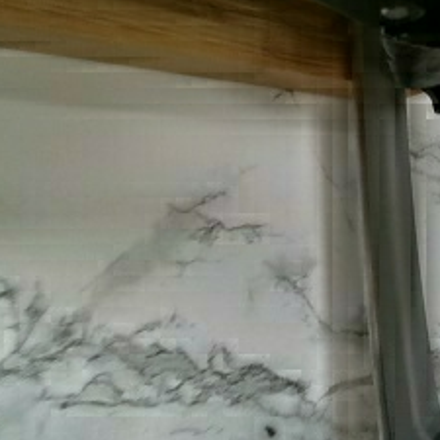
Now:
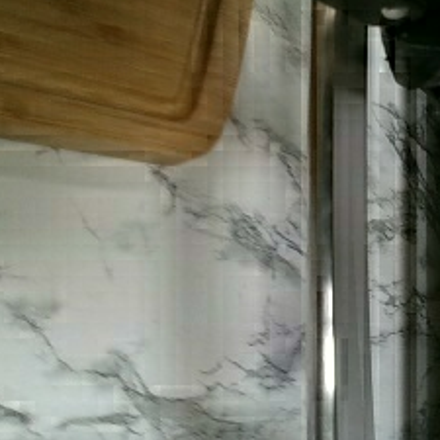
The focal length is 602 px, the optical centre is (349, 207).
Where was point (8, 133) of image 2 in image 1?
[260, 75]
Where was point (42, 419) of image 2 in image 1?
[313, 387]
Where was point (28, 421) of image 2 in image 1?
[302, 390]
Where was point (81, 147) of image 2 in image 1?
[320, 87]
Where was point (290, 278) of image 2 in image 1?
out of view
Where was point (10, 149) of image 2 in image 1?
[252, 94]
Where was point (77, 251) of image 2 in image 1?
[321, 203]
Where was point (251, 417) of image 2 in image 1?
out of view
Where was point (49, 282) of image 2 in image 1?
[302, 239]
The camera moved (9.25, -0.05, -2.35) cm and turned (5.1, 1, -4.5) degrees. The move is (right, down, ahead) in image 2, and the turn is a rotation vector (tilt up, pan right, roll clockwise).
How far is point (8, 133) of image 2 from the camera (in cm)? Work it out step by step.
In image 1: (260, 75)
Lens distortion: small
Without the rotation = (260, 75) rotated by (-5.1, -1, 4.5) degrees = (259, 123)
Disparity in x = 259 − 8 = 251 px
Pixels from centre = 259 − 349 = -90 px
Depth = (focal length × move right − pixels from centre × move ahead) / disparity = (602 × 9.25 − (-90) × (-2.35)) / 251 = (5568.5 − 211.5) / 251 = 5357 / 251 = 21.3 cm
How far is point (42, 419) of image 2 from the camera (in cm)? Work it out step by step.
In image 1: (313, 387)
Lens distortion: small
Without the rotation = (313, 387) rotated by (-5.1, -1, 4.5) degrees = (285, 443)
Disparity in x = 285 − 42 = 243 px
Pixels from centre = 285 − 349 = -64 px
Depth = (focal length × move right − pixels from centre × move ahead) / disparity = (602 × 9.25 − (-64) × (-2.35)) / 243 = (5568.5 − 150.4) / 243 = 5418.1 / 243 = 22.3 cm
